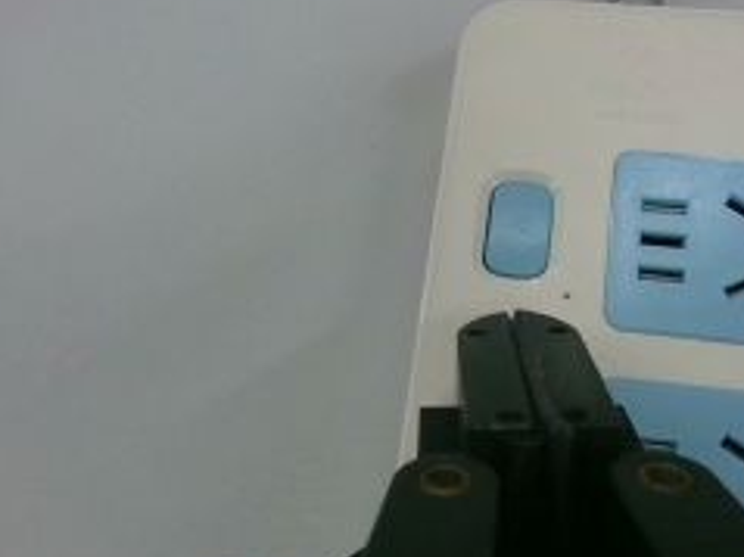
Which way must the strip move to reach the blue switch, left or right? Left.
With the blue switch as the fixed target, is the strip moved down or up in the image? Down.
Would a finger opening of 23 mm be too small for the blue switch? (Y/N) N.
